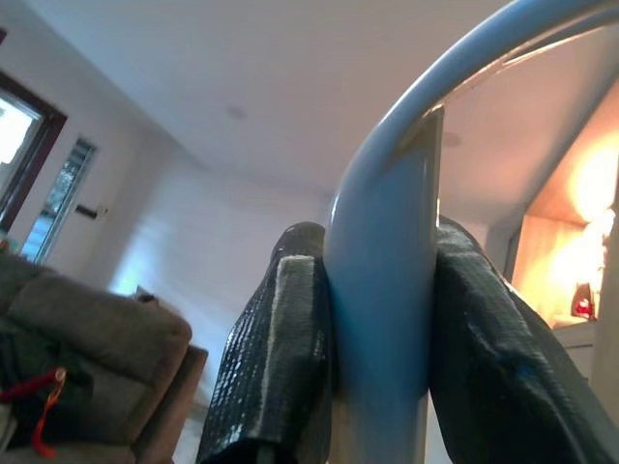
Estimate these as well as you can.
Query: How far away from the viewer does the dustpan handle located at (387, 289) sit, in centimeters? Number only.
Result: 6.8
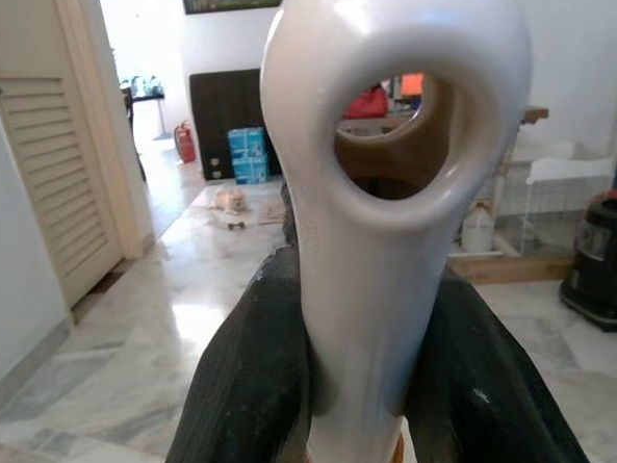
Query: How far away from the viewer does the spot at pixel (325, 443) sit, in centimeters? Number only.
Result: 8.4
